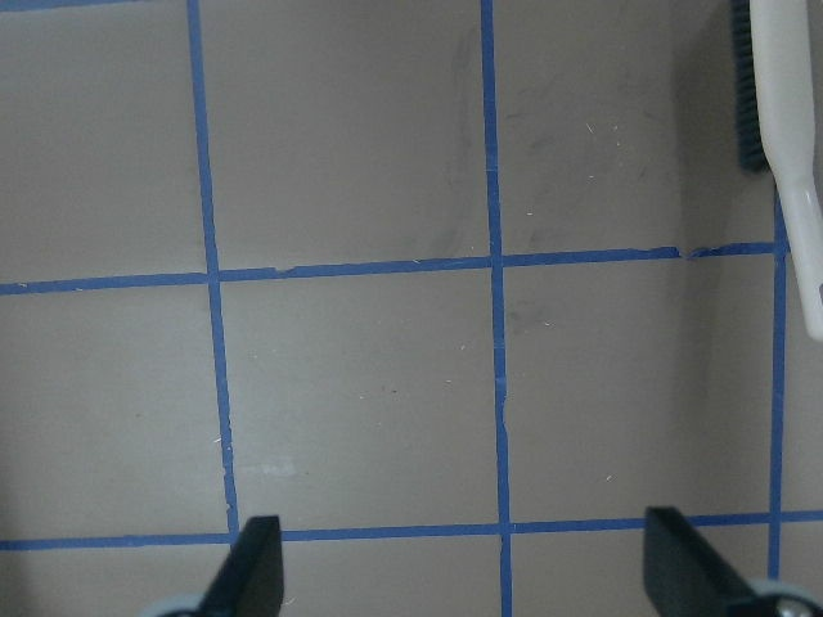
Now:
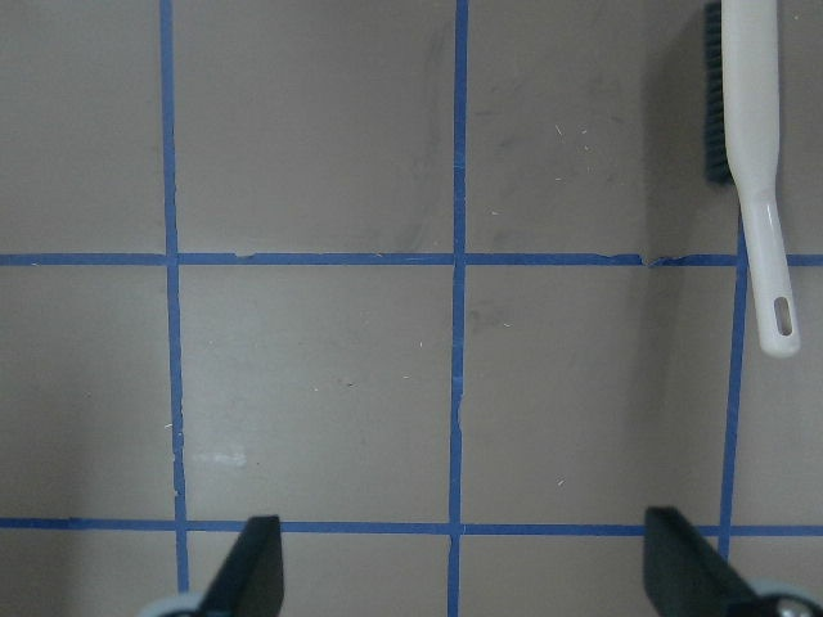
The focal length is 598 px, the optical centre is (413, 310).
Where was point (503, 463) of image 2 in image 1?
[550, 461]
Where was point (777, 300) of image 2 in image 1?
[821, 286]
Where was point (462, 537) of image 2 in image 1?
[512, 537]
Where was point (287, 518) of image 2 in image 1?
[338, 526]
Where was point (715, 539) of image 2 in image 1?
[766, 526]
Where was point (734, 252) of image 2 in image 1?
[772, 240]
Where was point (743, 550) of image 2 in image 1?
[796, 537]
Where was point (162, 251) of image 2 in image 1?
[203, 270]
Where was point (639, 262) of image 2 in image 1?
[677, 255]
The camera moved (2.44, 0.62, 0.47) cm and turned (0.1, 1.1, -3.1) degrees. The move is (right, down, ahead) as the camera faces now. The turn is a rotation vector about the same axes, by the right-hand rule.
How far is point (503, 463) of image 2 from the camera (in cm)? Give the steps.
Match in image 1: (550, 461)
Lens distortion: small
Corrected for the turn = (550, 461) rotated by (-0.1, -1.1, 3.1) degrees = (530, 468)
Shift in x = 530 − 503 = 27 px
Pixels from centre = 530 − 413 = 117 px
Depth = (focal length × move right − pixels from centre × move ahead) / shift = (598 × 2.44 − 117 × 0.47) / 27 = (1459.12 − 54.99) / 27 = 1404.13 / 27 = 52.0 cm
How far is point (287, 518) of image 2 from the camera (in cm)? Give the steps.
Match in image 1: (338, 526)
Lens distortion: small
Corrected for the turn = (338, 526) rotated by (-0.1, -1.1, 3.1) degrees = (315, 523)
Shift in x = 315 − 287 = 28 px
Pixels from centre = 315 − 413 = -98 px
Depth = (focal length × move right − pixels from centre × move ahead) / shift = (598 × 2.44 − (-98) × 0.47) / 28 = (1459.12 − (-46.06)) / 28 = 1505.18 / 28 = 53.8 cm
